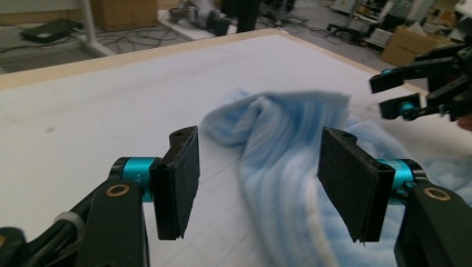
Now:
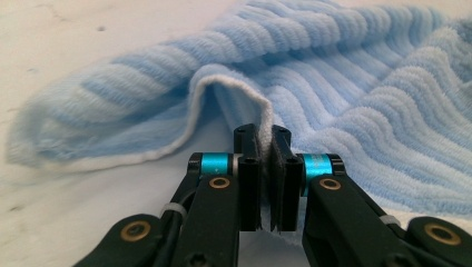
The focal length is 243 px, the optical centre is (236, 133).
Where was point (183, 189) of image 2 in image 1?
on the gripper
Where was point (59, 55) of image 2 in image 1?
[5, 155]
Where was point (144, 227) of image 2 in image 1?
on the gripper
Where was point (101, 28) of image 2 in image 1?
[51, 129]
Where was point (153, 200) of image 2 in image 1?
out of view
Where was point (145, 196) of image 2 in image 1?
out of view
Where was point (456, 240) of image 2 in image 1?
on the gripper
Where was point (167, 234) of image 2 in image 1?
on the gripper
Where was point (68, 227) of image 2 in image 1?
out of view
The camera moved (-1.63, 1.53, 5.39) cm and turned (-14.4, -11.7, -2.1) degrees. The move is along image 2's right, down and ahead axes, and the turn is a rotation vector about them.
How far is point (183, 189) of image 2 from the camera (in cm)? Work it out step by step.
In image 1: it moves with the camera, so can't triangulate
Depth by eye ≈ 7.4 cm
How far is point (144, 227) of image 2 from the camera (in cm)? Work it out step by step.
In image 1: it moves with the camera, so can't triangulate
Depth by eye ≈ 5.9 cm
